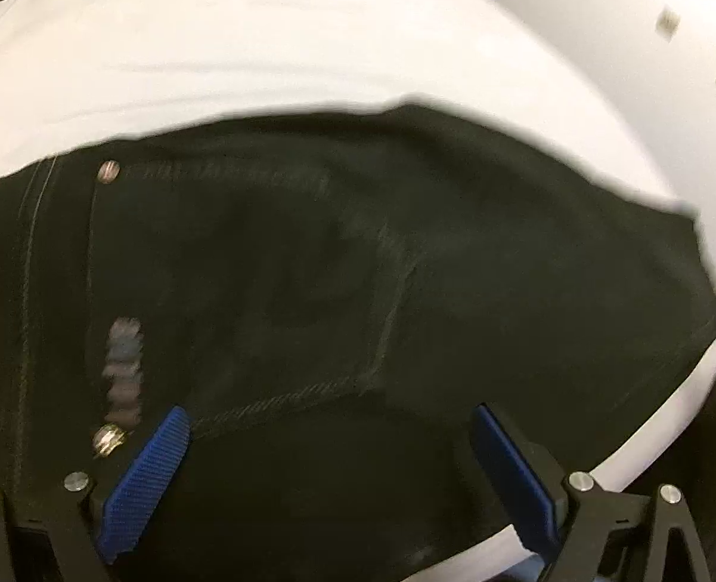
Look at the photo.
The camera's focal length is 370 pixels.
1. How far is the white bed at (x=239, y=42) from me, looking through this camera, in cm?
24.8 cm
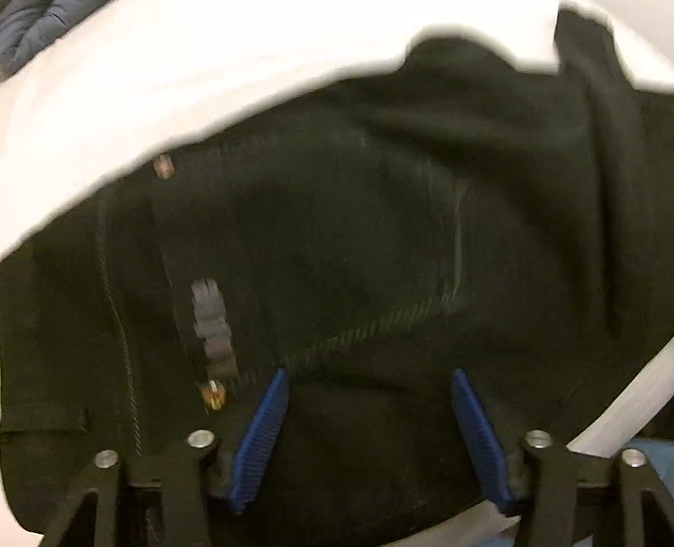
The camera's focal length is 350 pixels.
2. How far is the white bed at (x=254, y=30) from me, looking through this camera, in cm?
26.5 cm
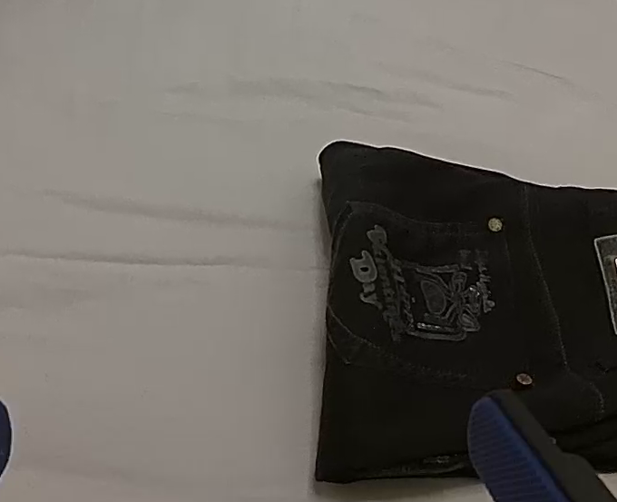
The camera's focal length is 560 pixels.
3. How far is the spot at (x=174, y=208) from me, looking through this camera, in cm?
40.7 cm
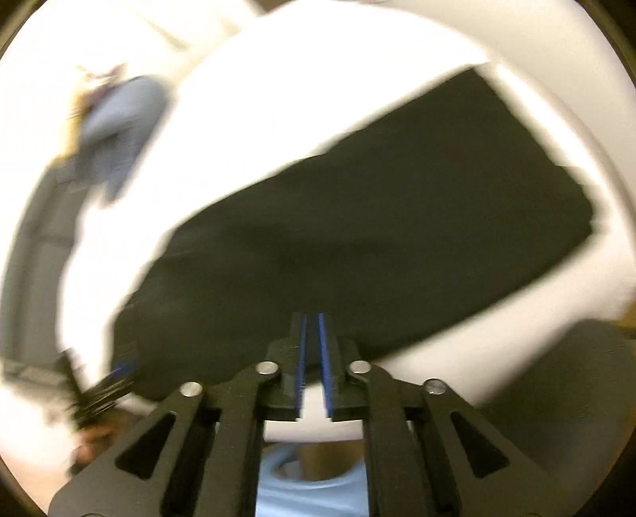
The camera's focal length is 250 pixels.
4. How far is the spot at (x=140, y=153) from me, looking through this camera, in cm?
92.9 cm
